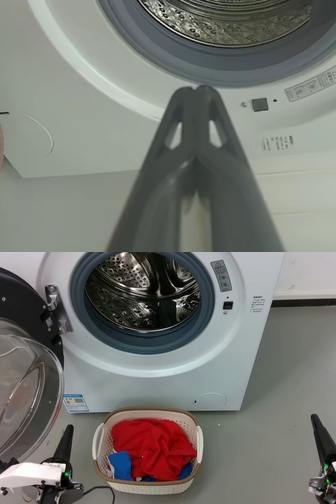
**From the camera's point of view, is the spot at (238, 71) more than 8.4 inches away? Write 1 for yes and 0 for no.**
1

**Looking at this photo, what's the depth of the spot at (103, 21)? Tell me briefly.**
Looks like 19.4 inches.

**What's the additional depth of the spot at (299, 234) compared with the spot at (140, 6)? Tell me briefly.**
The spot at (299, 234) sits 61.2 inches further back.

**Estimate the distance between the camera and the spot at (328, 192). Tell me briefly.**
Around 78.1 inches.

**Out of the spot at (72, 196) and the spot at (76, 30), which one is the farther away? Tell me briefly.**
I think the spot at (72, 196).

